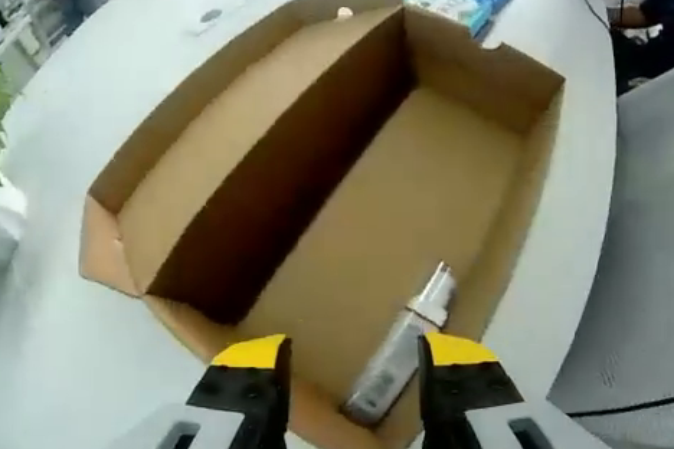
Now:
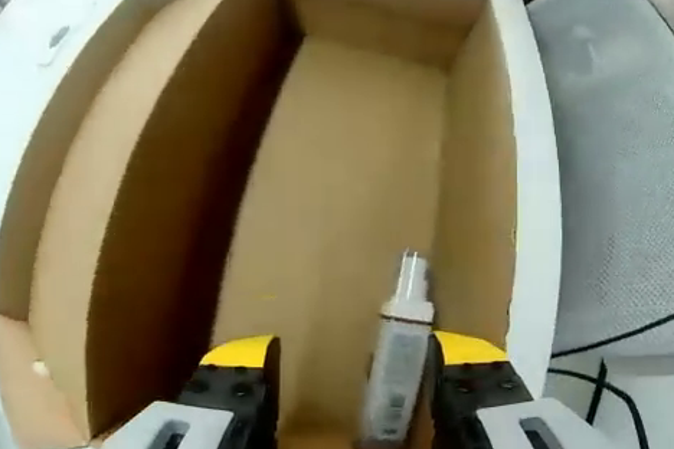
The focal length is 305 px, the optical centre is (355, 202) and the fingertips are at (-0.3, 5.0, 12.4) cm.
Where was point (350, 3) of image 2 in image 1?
[459, 65]
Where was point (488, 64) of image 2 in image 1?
[547, 135]
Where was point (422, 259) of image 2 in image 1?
[452, 278]
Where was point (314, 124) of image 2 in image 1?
[403, 160]
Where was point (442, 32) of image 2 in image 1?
[526, 104]
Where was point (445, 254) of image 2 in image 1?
[472, 278]
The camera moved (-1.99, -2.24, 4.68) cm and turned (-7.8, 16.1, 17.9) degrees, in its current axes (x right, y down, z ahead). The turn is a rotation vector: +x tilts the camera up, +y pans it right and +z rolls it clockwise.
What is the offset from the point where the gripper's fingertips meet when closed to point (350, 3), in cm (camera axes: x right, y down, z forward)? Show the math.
In image 1: (459, 65)
Lens distortion: too large to triangulate
Estimated depth ≈ 18.9 cm
Right of the camera ≈ -0.3 cm
Down from the camera ≈ -14.6 cm
From the fingertips = (right, down, depth) - fingertips = (-0.3, -14.6, 18.9) - (-0.3, 5.0, 12.4) = (0.0, -19.6, 6.5) cm
Between the fingers? no
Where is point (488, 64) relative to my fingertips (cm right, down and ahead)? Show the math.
In image 1: (547, 135)
Lens distortion: too large to triangulate
Estimated depth ≈ 15.3 cm
Right of the camera ≈ 7.8 cm
Down from the camera ≈ -8.2 cm
From the fingertips = (right, down, depth) - fingertips = (7.8, -8.2, 15.3) - (-0.3, 5.0, 12.4) = (8.1, -13.2, 2.9) cm
Between the fingers? no
